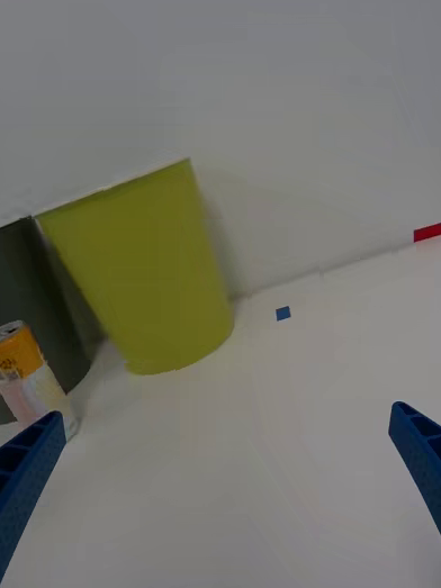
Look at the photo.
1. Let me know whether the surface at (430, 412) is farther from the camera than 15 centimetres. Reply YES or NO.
YES
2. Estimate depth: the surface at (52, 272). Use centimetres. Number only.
58.7
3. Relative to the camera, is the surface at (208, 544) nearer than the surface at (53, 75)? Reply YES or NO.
YES
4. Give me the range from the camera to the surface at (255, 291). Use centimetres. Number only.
69.7
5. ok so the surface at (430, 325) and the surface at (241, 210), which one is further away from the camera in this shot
surface at (241, 210)
